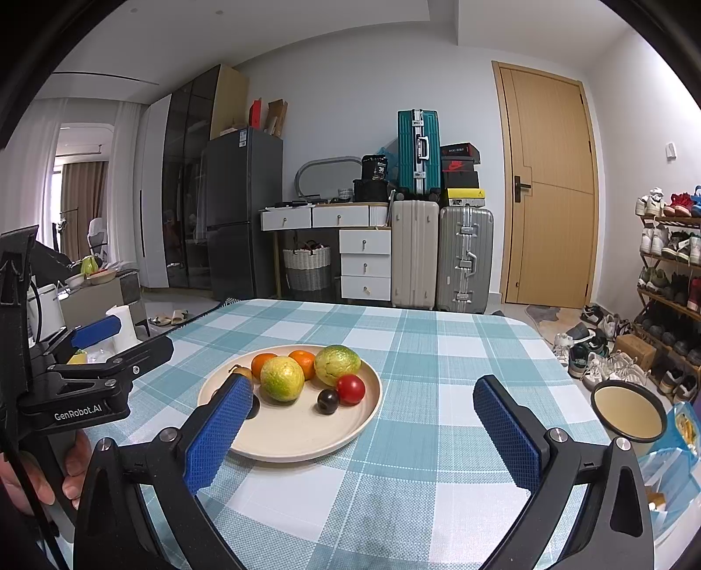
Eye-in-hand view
Q: How far off is the cream plate located at x=302, y=434 from the surface at x=370, y=279?
A: 1.63 m
Q: Depth check: is the surface at x=488, y=113 in front of the cream plate located at x=302, y=434 from the camera's point of view? (Y/N)
A: N
Q: Check: the surface at x=186, y=251 nearer than 4 m to camera? (Y/N)
A: Y
Q: I'd like to know the distance between the surface at x=186, y=251 and the surface at x=488, y=113.
A: 3.11 m
